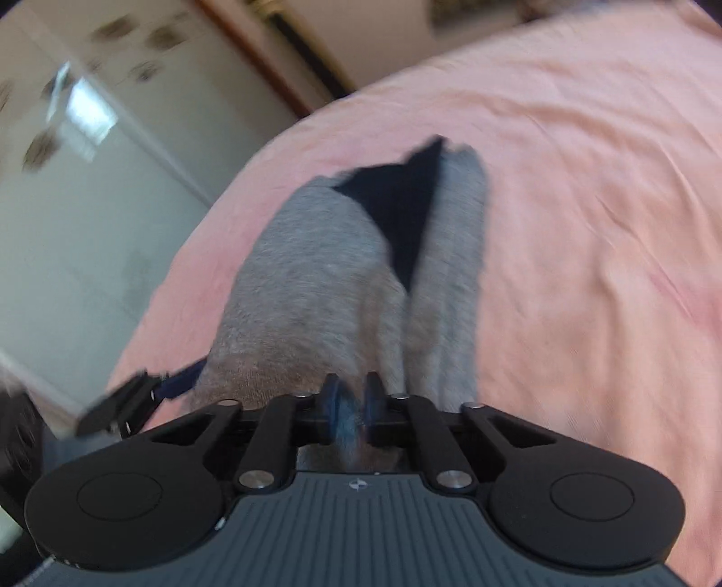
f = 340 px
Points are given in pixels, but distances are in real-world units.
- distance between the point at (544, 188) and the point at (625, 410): 16.0 centimeters
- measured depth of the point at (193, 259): 60.1 centimeters
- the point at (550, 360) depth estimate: 13.5 centimeters
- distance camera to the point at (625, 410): 10.5 centimeters
